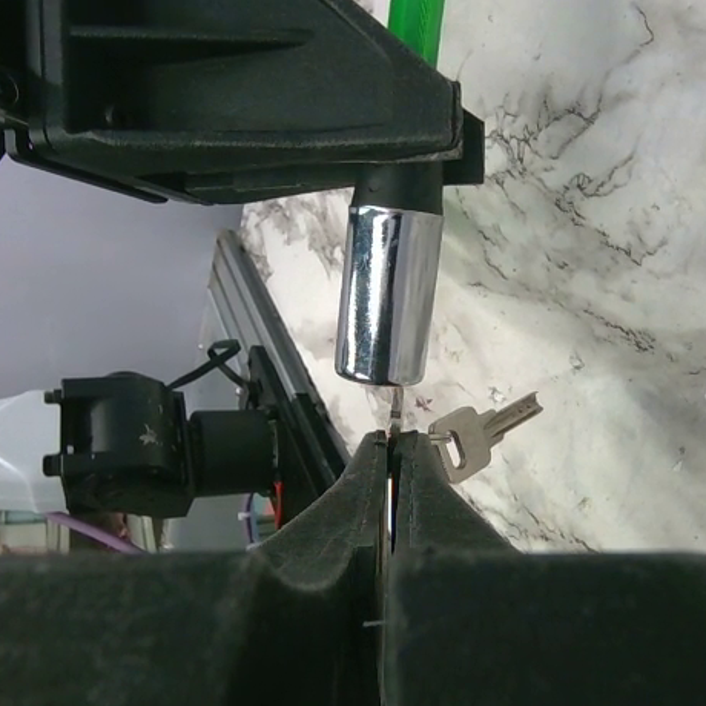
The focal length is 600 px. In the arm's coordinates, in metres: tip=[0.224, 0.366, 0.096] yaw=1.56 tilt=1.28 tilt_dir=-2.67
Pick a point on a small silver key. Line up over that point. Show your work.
Small silver key: pixel (475, 433)
Going straight down, the gripper lands at: (471, 446)
Gap right in the picture ≈ 0.003 m
Gap up in the picture ≈ 0.004 m
Picture right, in the arm's axes = (cos(yaw), sin(yaw)) = (cos(1.56), sin(1.56)) = (0.011, 1.000)
Picture up, in the arm's axes = (-sin(yaw), cos(yaw)) = (-1.000, 0.011)
Move = gap right * picture right + gap up * picture up = 0.003 * (0.011, 1.000) + 0.004 * (-1.000, 0.011) = (-0.004, 0.003) m
New position = tip + move = (0.224, 0.366) + (-0.004, 0.003) = (0.220, 0.369) m
Distance to move = sqrt((-0.004)^2 + 0.003^2) = 0.005 m
Lined up before moving (within 0.02 m)? 0.005 < 0.02, so yes
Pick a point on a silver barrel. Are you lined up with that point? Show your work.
Silver barrel: pixel (393, 244)
Going straight down, the gripper lands at: (471, 446)
Gap right in the picture ≈ 0.023 m (measured parallel to the ground, though from here the point appears left of the landing spot)
Gap up in the picture ≈ 0.042 m
Picture right, in the arm's axes = (cos(yaw), sin(yaw)) = (cos(1.56), sin(1.56)) = (0.011, 1.000)
Picture up, in the arm's axes = (-sin(yaw), cos(yaw)) = (-1.000, 0.011)
Move = gap right * picture right + gap up * picture up = 0.023 * (0.011, 1.000) + 0.042 * (-1.000, 0.011) = (-0.042, 0.023) m
New position = tip + move = (0.224, 0.366) + (-0.042, 0.023) = (0.182, 0.389) m
Distance to move = sqrt((-0.042)^2 + 0.023^2) = 0.048 m
Lined up (within 0.02 m)? 0.048 >= 0.02, so no
